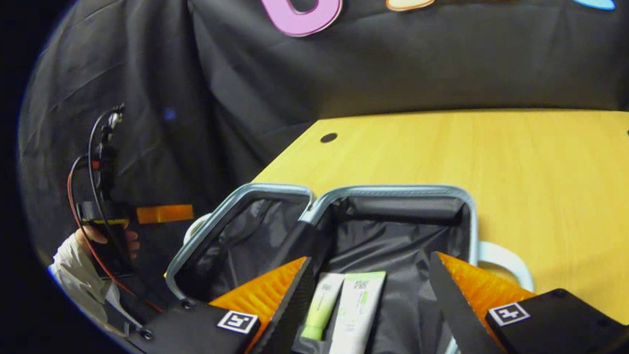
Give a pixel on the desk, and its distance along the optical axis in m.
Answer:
[521, 168], 0.302 m

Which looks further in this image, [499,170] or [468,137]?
[468,137]

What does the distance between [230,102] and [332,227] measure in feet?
2.424

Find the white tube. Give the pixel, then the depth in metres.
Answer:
(358, 315), 0.244 metres

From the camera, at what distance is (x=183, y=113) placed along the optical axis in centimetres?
75.1

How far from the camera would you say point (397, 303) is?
9.65 inches

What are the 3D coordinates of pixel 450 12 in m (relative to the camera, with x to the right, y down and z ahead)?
(0.282, -0.429, 0.337)

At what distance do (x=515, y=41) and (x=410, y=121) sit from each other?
383 mm

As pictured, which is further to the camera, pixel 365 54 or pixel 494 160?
pixel 365 54

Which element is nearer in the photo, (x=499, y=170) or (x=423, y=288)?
(x=423, y=288)

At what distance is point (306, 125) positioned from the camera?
79.2 centimetres

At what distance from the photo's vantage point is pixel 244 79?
2.445 ft

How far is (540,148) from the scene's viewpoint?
0.994 ft

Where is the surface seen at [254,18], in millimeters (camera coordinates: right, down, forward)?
(-227, -543, 560)

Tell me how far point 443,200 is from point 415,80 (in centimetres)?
40.3

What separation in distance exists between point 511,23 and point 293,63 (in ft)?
2.019

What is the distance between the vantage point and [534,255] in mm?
193

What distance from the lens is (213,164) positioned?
882 mm

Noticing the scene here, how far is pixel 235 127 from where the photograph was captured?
0.926 metres
